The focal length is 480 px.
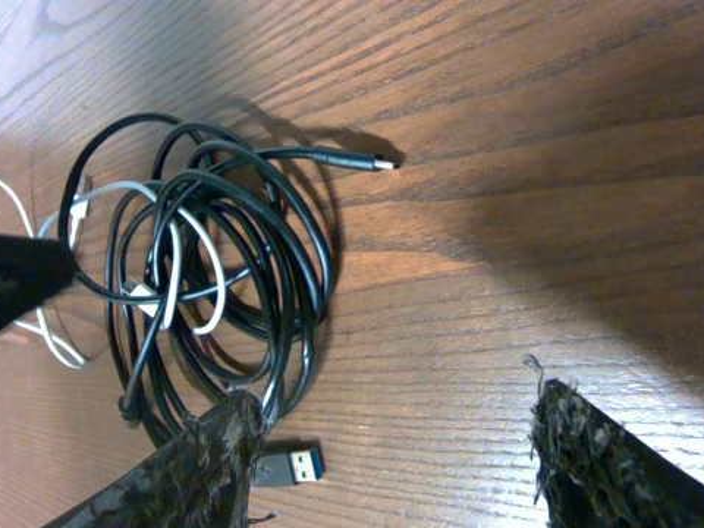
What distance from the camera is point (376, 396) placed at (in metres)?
0.17

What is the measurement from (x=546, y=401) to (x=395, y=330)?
8.7cm

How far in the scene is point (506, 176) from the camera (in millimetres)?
143

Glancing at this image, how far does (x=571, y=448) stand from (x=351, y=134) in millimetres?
141

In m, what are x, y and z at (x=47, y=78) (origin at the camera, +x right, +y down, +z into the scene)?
(-0.237, -0.145, 0.385)

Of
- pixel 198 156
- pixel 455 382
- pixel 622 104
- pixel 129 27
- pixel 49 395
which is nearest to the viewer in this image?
pixel 622 104

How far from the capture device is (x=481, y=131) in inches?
5.83

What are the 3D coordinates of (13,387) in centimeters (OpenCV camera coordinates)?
(-29.3, 10.8, 43.2)

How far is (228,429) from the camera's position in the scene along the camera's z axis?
7.9cm

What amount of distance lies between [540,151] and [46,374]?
0.40 metres

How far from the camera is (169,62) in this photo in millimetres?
270

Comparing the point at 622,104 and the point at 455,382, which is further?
the point at 455,382

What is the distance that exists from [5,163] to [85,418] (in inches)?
10.32

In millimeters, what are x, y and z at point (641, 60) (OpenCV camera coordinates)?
(76, -53, 119)

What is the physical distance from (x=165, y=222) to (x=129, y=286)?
2.90 inches

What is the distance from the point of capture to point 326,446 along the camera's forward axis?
0.19 metres

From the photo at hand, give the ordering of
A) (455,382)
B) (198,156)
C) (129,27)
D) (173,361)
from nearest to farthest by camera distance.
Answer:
(455,382)
(198,156)
(173,361)
(129,27)

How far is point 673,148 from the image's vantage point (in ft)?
0.37

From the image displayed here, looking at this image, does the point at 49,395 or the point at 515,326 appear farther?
the point at 49,395

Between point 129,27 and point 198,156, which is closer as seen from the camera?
point 198,156

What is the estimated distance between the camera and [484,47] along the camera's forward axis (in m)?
0.15

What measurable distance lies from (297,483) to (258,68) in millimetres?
183

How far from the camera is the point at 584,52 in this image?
0.420 feet
